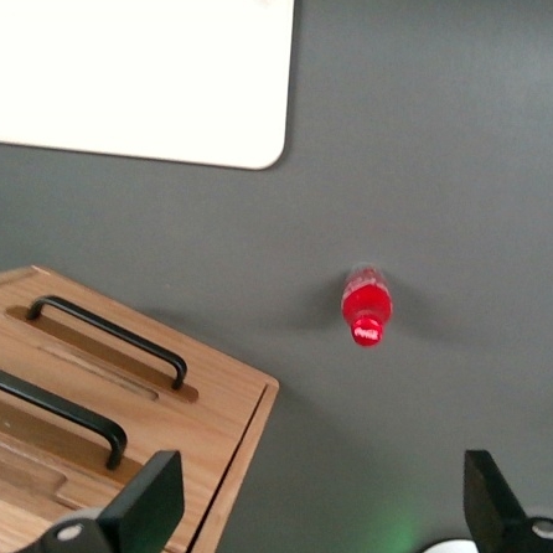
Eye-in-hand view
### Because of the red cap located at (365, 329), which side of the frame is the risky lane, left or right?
right

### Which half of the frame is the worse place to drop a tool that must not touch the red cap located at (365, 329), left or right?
right

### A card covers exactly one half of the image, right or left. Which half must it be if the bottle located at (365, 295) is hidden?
right

